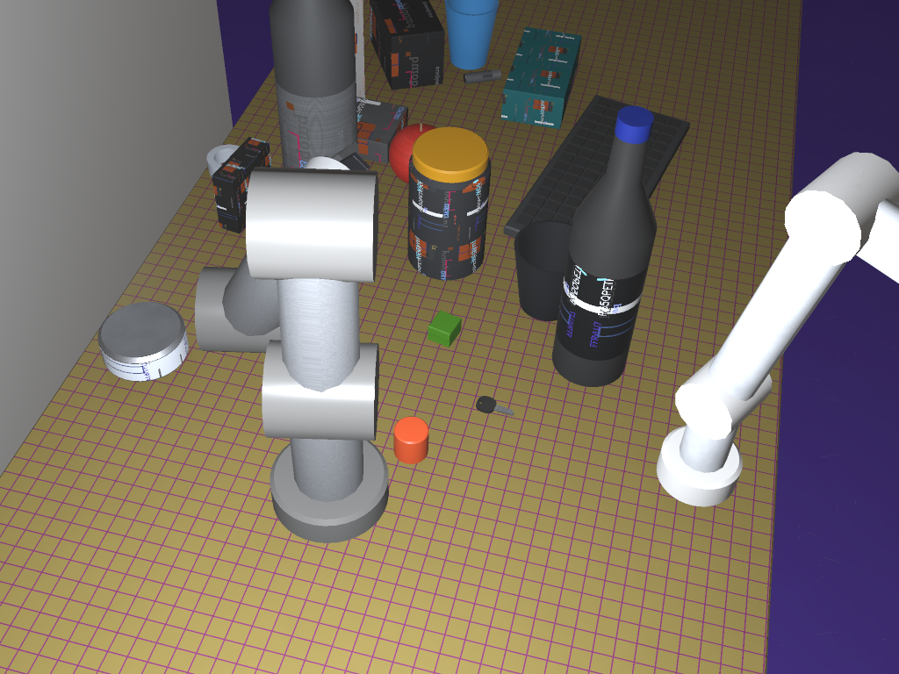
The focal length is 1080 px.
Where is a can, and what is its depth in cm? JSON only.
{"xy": [143, 341], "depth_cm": 106.6}
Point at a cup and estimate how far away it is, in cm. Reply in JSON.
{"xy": [470, 31], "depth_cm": 142.9}
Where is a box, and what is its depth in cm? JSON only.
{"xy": [407, 42], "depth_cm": 139.4}
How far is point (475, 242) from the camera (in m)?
1.16
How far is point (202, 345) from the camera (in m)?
1.01
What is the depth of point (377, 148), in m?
1.32
